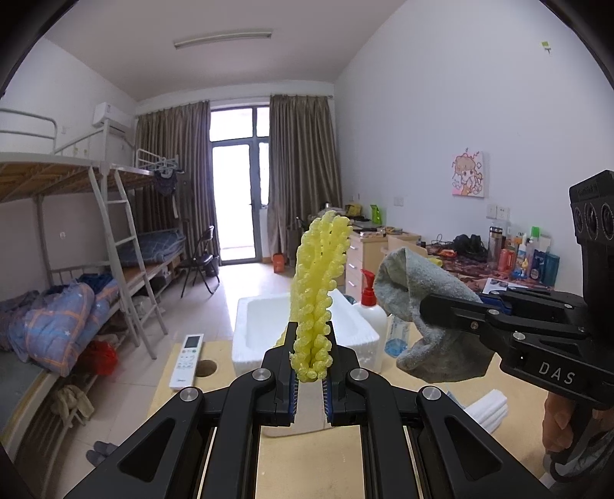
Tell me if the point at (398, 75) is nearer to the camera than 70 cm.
No.
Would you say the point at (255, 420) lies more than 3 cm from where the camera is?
Yes.
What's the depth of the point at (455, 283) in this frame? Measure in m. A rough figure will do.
0.13 m.
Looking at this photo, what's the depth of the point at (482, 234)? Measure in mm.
1158 mm.
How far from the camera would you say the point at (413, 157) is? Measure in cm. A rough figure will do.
173 cm.
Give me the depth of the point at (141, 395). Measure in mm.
1030 mm.
